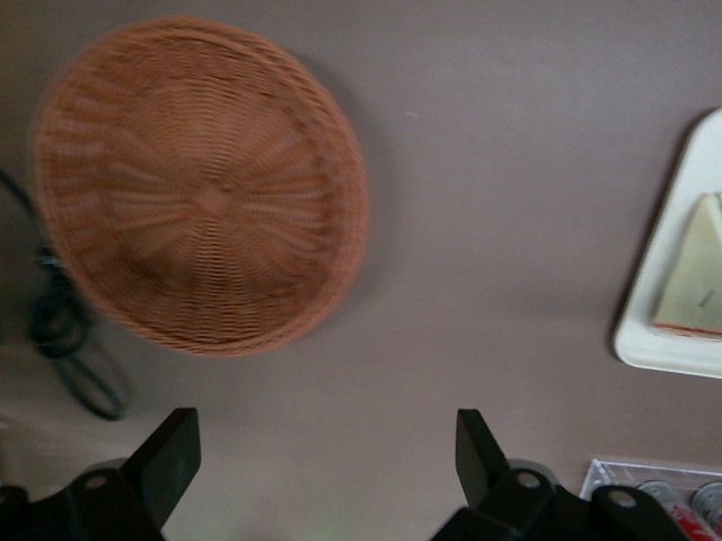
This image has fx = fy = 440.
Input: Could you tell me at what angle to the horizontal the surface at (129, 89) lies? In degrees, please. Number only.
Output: 56
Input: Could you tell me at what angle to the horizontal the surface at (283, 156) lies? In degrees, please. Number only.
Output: 1
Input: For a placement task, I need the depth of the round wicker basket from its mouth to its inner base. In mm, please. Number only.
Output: 44
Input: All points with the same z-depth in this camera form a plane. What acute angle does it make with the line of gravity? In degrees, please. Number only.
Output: 71
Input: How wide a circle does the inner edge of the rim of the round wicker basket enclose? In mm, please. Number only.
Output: 274
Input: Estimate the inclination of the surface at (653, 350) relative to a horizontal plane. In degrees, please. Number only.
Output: 1
